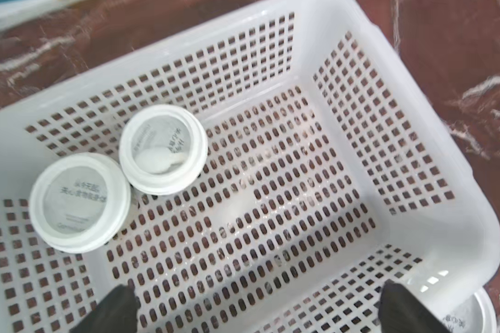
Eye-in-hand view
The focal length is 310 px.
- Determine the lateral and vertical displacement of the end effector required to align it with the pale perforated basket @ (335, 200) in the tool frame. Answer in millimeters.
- right: 84mm, down: 130mm
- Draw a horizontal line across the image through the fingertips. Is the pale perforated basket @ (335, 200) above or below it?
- above
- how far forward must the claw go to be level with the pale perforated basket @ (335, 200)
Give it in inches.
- 7.7in
